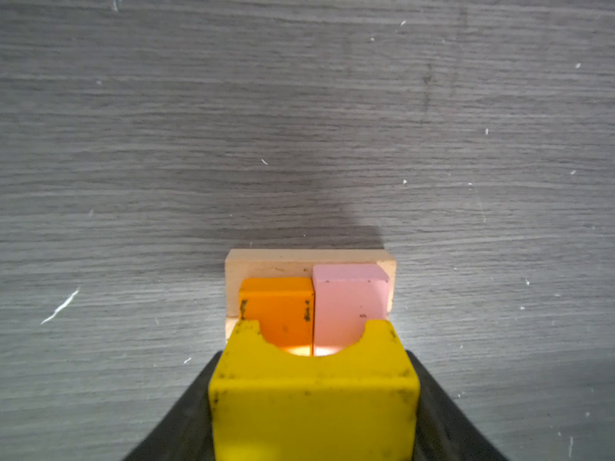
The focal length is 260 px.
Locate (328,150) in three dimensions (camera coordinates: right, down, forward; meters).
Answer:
(0.010, -0.034, 0.115)

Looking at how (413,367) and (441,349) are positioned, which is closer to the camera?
(413,367)

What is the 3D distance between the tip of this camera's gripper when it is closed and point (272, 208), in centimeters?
6.4

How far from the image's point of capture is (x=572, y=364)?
0.159 meters

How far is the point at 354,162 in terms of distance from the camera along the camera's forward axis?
118 millimetres

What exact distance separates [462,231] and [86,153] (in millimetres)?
175

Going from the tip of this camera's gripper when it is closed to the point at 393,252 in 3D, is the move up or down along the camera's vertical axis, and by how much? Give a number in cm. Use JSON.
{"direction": "up", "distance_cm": 3.7}

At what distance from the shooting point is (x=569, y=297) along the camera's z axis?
0.482 ft

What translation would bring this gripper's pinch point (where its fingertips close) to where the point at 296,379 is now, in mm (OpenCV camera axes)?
(-3, -9, -23)

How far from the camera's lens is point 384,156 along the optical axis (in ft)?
0.388

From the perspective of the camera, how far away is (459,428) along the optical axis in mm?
63

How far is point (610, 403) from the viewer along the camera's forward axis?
16.9cm

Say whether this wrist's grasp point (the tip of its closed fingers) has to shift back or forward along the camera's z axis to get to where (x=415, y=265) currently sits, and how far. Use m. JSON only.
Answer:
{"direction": "forward", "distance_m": 0.037}

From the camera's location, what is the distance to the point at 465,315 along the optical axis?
143 mm

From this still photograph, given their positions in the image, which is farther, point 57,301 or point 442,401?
point 57,301

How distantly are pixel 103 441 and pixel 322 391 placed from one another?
0.475 feet

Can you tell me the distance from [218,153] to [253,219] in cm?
3.1

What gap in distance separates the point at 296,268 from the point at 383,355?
47 millimetres

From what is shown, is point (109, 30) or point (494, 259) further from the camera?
point (494, 259)

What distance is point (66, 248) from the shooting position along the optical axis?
116 millimetres

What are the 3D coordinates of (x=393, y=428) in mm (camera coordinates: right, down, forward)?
(25, 54, 77)

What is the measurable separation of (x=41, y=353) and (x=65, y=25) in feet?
0.442

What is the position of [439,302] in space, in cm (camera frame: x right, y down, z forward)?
(7.1, 3.6, 14.0)

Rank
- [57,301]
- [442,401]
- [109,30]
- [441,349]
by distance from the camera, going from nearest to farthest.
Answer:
[442,401] < [109,30] < [57,301] < [441,349]

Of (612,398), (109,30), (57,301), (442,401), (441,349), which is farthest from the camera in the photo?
(612,398)

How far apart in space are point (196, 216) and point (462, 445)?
11.5 cm

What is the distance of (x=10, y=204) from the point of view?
109mm
